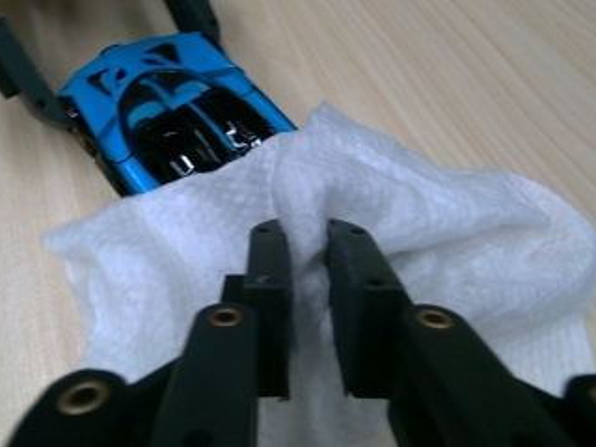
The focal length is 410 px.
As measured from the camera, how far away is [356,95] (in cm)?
19.3

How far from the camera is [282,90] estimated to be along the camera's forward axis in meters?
0.188

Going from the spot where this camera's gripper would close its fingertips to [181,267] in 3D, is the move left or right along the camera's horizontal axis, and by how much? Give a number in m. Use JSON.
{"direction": "left", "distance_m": 0.030}

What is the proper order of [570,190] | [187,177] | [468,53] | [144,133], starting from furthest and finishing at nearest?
[468,53], [570,190], [144,133], [187,177]

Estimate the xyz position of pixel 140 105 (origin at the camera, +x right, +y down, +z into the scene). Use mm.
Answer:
(-57, -43, 142)

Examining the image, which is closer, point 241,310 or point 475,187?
point 241,310

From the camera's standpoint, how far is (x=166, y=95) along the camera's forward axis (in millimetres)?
146

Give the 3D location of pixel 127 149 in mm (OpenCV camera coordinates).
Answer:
(-58, -25, 134)

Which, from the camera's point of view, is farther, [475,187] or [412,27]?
[412,27]

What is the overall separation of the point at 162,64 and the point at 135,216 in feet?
0.255

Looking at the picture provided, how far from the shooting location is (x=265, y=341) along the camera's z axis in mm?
72

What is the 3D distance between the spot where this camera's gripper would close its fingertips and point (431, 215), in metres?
0.048

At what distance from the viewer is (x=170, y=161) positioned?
0.434 feet

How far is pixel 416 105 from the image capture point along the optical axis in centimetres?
19.5

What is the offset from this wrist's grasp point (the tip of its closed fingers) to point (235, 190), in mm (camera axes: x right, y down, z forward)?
(-18, -16, 5)

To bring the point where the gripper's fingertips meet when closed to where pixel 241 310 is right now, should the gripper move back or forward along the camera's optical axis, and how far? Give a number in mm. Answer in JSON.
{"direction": "back", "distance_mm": 45}

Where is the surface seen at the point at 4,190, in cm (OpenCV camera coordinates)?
(-11.1, -1.2, 14.4)

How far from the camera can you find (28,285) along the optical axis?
12.9 centimetres

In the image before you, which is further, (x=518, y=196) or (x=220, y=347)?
(x=518, y=196)

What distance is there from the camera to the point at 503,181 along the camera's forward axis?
16.3cm

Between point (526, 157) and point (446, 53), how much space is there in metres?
0.070

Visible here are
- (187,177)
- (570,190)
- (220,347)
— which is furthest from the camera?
(570,190)

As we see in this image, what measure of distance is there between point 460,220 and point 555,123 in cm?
10.6

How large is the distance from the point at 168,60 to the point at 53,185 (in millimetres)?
66

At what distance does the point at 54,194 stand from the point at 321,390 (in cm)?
12.2

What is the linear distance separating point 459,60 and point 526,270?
0.428 feet

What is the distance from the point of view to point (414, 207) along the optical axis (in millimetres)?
135
